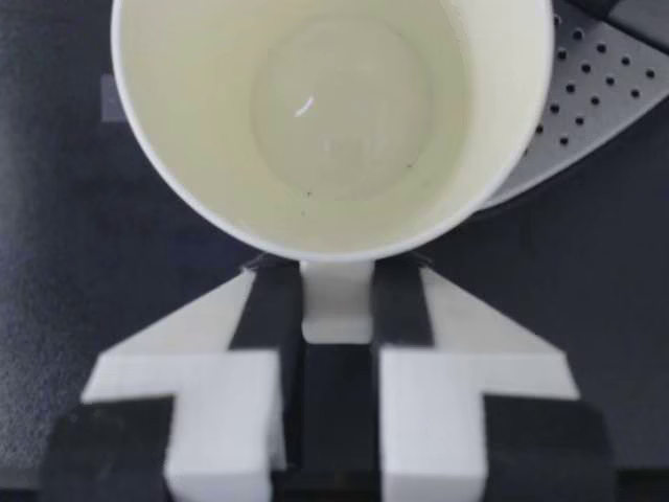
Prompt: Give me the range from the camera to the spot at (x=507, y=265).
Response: 256 millimeters

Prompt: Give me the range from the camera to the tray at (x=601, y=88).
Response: 225 millimeters

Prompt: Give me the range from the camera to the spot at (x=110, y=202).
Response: 263 millimeters

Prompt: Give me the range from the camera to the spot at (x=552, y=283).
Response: 254 millimeters

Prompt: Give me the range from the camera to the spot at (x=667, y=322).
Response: 252 millimeters

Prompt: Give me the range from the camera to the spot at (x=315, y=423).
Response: 254 millimeters

